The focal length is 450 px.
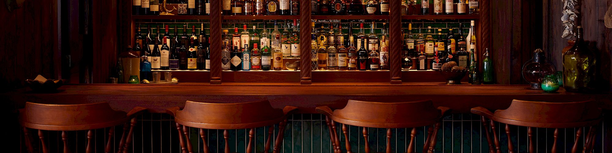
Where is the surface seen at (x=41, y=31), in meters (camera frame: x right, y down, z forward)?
(-1.58, -0.27, 2.71)

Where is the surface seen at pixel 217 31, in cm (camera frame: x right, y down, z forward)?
(-66, -33, 338)

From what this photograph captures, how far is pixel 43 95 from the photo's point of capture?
2.21 meters

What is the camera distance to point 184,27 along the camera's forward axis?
3629 mm

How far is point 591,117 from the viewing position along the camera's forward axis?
1.98 m

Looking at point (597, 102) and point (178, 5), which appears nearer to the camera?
point (597, 102)

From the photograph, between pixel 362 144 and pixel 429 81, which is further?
pixel 429 81

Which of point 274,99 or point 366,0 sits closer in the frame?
point 274,99

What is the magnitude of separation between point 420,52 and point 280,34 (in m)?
1.13

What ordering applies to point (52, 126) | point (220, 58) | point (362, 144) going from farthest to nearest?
1. point (220, 58)
2. point (362, 144)
3. point (52, 126)

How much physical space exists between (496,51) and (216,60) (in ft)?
6.90

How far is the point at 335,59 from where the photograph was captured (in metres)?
3.57

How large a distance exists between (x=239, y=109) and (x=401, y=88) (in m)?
1.03

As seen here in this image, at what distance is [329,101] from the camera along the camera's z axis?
222cm

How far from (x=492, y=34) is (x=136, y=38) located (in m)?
2.78

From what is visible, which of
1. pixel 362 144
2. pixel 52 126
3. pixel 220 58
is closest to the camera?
pixel 52 126

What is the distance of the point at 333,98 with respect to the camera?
222 cm

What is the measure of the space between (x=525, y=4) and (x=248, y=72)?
2.06 metres

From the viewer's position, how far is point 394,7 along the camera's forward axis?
3.37 m

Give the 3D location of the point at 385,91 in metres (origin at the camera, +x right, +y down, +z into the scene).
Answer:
(0.41, 0.08, 2.37)

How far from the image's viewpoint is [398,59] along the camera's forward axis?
11.2ft

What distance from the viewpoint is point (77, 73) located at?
125 inches

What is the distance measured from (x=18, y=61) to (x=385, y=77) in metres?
2.45
